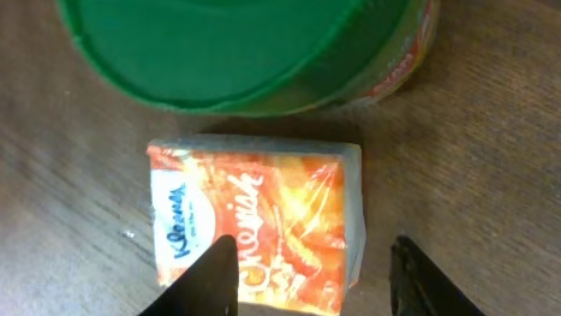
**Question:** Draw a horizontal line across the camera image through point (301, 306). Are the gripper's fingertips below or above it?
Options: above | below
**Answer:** above

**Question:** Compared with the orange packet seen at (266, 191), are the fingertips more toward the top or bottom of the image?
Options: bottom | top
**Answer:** bottom

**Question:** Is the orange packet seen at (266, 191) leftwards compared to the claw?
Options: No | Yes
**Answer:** Yes

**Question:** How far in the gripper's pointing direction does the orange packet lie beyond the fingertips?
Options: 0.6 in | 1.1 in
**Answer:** 1.1 in

